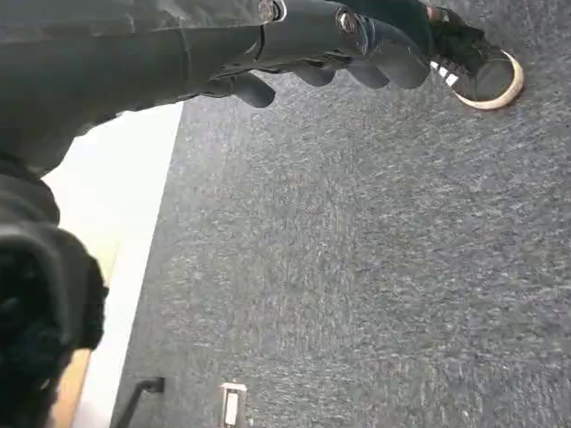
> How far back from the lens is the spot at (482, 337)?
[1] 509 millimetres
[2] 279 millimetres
[1]
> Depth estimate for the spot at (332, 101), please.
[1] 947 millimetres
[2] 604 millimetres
[1]
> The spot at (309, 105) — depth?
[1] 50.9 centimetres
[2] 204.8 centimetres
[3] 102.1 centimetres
[3]
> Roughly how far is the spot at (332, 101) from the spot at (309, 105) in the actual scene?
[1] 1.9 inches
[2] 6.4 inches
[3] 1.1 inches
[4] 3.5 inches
[4]
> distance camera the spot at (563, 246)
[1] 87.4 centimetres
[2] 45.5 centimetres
[2]
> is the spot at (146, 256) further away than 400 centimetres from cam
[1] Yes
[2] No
[2]
